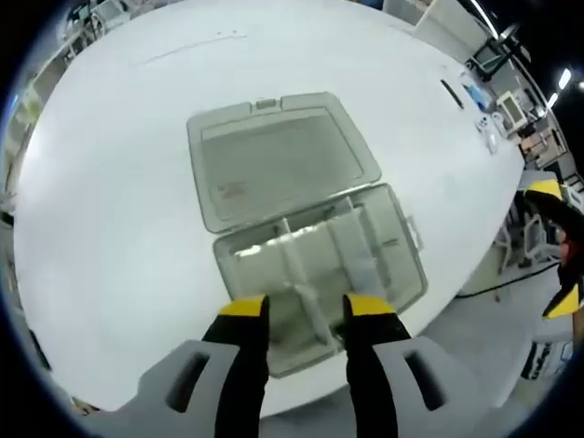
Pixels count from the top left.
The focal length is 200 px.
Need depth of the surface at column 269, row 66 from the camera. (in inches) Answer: ~9.4 inches
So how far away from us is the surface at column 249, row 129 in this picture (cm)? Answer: ~18.1 centimeters
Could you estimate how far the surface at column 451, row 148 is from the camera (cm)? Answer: ~28.1 centimeters
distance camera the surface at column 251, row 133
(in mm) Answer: ~180 millimeters
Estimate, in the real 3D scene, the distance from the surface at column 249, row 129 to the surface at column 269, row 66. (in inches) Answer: ~6.2 inches
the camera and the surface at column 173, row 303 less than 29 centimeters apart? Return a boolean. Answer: True
